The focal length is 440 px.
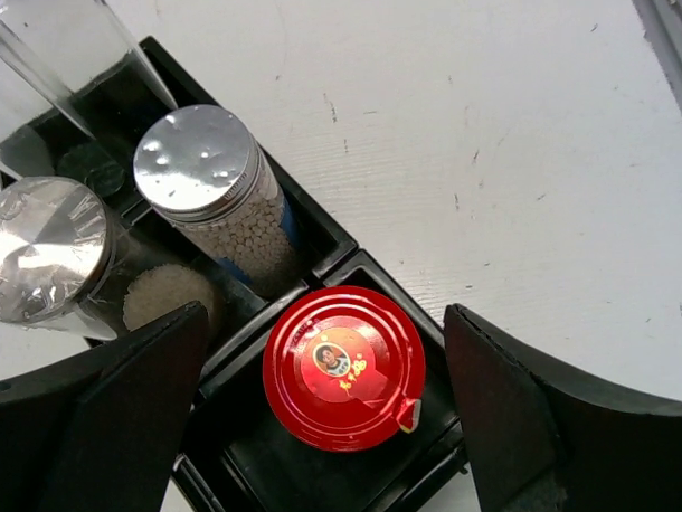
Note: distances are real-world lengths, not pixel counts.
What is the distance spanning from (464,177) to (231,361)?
22.6cm

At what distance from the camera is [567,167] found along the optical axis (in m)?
0.341

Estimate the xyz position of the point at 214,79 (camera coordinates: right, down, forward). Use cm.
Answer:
(-12.0, -16.6, 41.6)

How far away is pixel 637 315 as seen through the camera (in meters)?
0.295

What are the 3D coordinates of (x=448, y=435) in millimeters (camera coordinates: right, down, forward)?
(62, 103, 248)

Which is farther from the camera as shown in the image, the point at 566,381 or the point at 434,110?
the point at 434,110

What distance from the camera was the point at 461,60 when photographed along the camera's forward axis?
38.9cm

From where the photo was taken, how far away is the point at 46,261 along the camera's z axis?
0.611 feet

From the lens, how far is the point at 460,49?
0.393 m

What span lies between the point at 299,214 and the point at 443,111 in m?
0.176

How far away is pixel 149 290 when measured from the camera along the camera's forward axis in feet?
0.794

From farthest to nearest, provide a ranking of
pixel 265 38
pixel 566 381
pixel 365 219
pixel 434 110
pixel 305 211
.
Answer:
pixel 265 38
pixel 434 110
pixel 365 219
pixel 305 211
pixel 566 381

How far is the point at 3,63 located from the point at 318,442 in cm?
24.1

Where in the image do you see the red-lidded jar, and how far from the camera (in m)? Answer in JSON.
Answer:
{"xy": [343, 368], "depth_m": 0.172}

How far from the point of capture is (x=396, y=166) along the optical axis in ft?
1.180

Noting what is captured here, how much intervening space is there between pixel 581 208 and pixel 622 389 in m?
0.286

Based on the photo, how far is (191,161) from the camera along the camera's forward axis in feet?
0.659

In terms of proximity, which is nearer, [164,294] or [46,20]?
[46,20]
